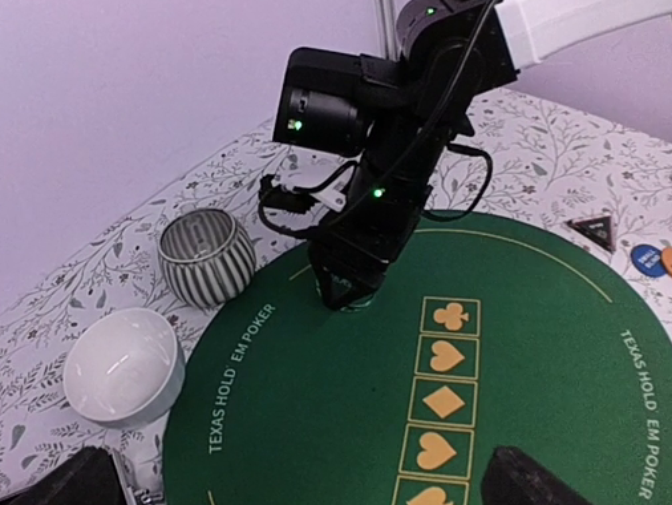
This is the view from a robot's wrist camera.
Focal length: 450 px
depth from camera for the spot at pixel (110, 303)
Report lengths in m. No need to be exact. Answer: 0.49
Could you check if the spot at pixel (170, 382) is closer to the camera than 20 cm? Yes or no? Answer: no
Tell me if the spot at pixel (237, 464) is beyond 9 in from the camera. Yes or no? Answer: yes
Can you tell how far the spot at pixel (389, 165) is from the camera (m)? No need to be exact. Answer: 0.32
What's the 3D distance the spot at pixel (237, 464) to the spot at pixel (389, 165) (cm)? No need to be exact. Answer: 27
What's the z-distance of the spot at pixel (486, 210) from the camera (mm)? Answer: 523
